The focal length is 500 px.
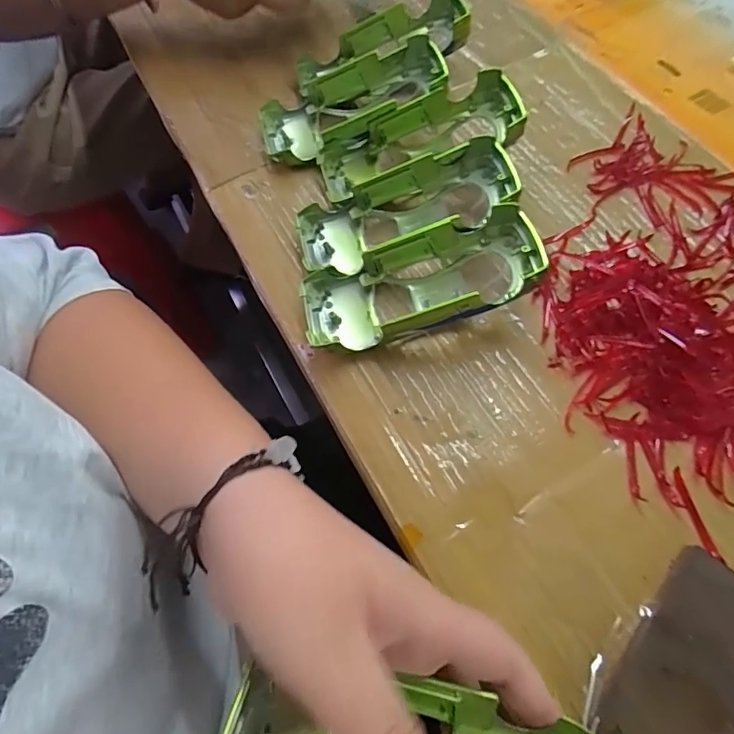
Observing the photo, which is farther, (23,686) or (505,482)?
(505,482)

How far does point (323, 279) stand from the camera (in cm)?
29.8

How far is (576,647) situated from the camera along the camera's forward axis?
214mm

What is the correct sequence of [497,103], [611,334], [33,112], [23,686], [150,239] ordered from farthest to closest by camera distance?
[150,239], [33,112], [497,103], [611,334], [23,686]

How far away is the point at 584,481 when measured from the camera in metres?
0.250

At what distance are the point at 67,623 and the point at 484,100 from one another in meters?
0.371

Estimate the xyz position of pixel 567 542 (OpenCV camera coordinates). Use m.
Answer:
(0.095, 0.083, 0.236)

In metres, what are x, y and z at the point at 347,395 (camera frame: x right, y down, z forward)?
(-0.011, 0.016, 0.275)

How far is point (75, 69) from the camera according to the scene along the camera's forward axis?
772mm

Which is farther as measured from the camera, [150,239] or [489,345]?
[150,239]

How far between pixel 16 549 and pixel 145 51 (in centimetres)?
43.1

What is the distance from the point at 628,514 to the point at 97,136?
785mm

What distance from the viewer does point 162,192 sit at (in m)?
1.177

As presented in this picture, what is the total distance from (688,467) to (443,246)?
17.0cm

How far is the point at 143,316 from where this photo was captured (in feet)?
0.978

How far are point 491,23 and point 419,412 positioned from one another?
362 millimetres

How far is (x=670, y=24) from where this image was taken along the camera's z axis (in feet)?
1.361

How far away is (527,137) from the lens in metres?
0.364

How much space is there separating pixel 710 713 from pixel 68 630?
0.256 meters

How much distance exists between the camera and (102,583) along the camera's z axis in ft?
0.702

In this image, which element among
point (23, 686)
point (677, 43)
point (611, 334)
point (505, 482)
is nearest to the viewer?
point (23, 686)

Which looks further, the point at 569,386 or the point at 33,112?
the point at 33,112

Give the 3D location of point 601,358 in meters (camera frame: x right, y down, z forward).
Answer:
(0.129, -0.005, 0.275)
